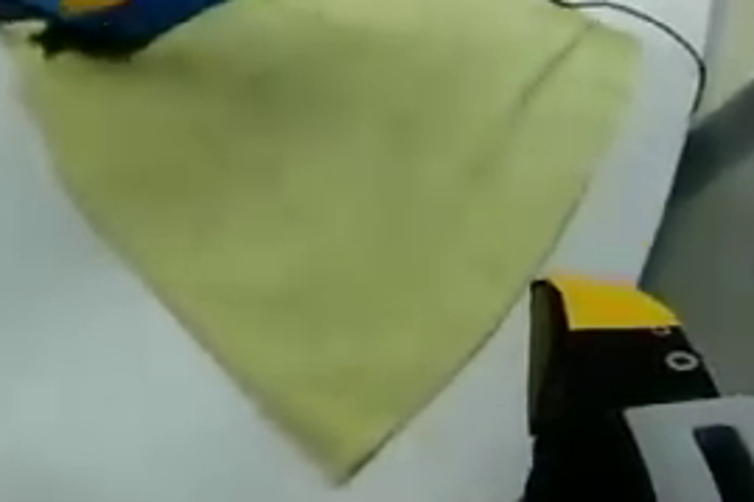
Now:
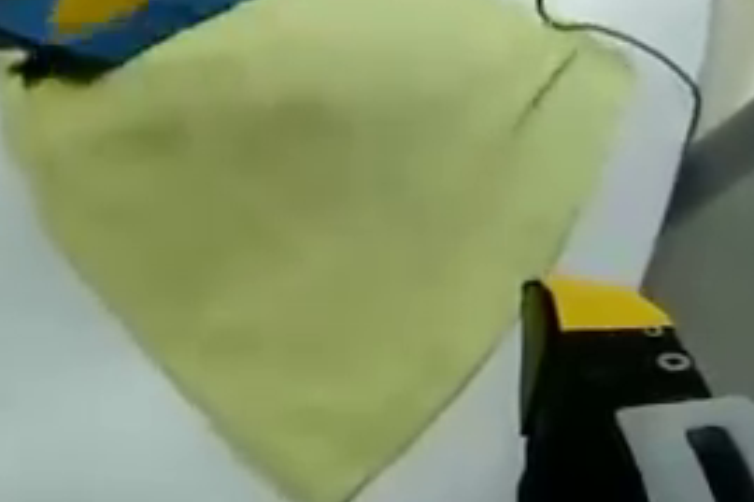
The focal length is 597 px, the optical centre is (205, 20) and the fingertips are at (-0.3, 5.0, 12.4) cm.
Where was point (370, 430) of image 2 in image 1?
[390, 387]
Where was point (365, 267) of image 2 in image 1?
[381, 233]
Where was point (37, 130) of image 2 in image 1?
[59, 101]
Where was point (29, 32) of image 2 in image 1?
[48, 6]
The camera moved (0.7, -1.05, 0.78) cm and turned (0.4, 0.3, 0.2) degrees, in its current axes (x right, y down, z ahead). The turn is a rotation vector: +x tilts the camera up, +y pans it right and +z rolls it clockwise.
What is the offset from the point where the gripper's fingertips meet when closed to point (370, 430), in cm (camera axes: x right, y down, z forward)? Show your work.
Match in image 1: (390, 387)
Lens distortion: too large to triangulate
Depth by eye ≈ 15.9 cm
Right of the camera ≈ 5.5 cm
Down from the camera ≈ 13.6 cm
Offset = (right, down, depth) - fingertips = (5.5, 13.6, 15.9) - (-0.3, 5.0, 12.4) = (5.8, 8.6, 3.5) cm
Between the fingers? no
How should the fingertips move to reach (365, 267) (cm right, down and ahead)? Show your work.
Match in image 1: (381, 233)
Lens distortion: too large to triangulate
Depth by eye ≈ 21.7 cm
Right of the camera ≈ 6.4 cm
Down from the camera ≈ 9.8 cm
Offset = (right, down, depth) - fingertips = (6.4, 9.8, 21.7) - (-0.3, 5.0, 12.4) = (6.7, 4.8, 9.3) cm
Between the fingers? no
